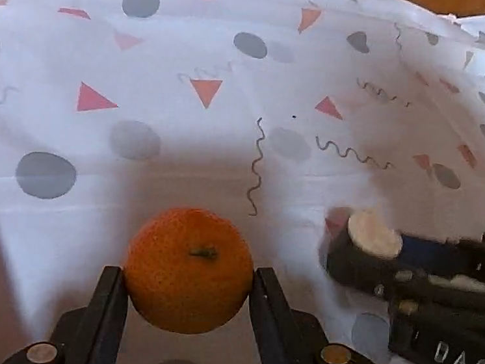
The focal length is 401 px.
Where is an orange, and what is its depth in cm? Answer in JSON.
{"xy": [188, 269], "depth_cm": 10.2}
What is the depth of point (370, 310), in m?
0.188
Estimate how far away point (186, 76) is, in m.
0.280
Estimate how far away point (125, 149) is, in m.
0.219
